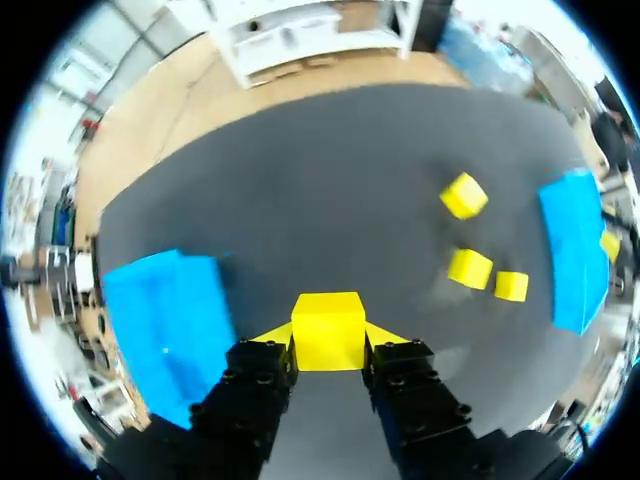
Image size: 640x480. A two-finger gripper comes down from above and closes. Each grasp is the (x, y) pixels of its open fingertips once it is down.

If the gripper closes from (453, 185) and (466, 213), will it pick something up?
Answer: No

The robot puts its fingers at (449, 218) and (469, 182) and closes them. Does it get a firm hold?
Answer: Yes

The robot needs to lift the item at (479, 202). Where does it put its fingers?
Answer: [[449, 176], [469, 221]]

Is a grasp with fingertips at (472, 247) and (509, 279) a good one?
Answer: No

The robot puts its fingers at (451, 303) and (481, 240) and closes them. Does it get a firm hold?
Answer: Yes

